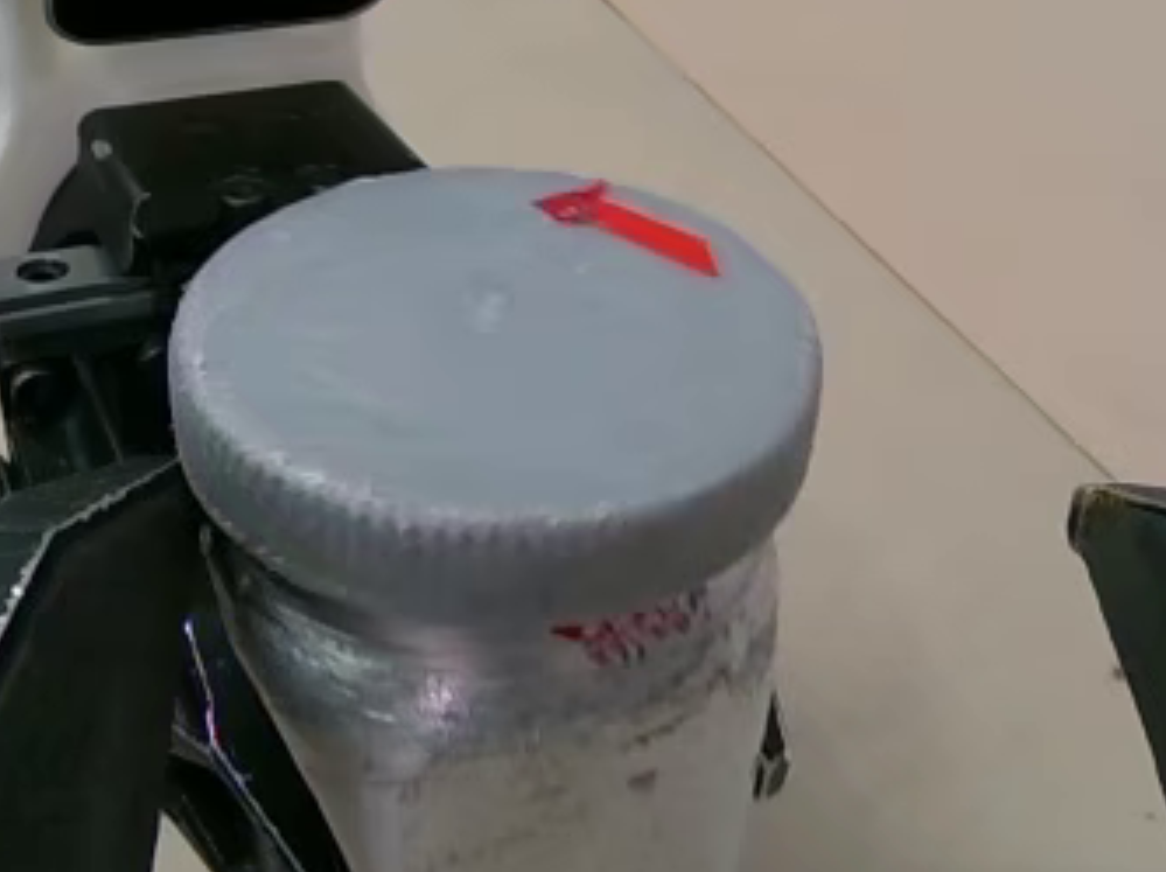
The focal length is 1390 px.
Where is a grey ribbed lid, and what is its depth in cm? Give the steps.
Pixel: (467, 407)
Endpoints: (173, 393), (817, 393)
Size in the image = 817 - 173 = 644 px
Physical size ~ 4.5 cm
Depth = focal length * physical size / size in the image = 1390 * 4.5 / 644 = 9.7 cm
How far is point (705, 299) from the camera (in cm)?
10.6
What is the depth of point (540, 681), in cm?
9.2
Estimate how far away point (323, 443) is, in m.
0.089
